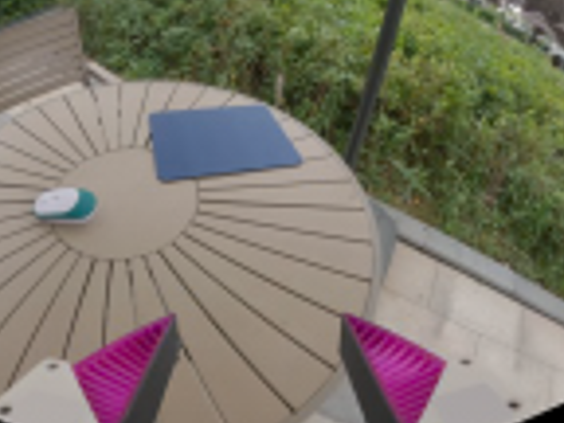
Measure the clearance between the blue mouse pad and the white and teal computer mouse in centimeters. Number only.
11.3

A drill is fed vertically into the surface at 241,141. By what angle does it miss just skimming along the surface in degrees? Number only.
89

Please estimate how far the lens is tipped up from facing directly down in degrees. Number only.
45

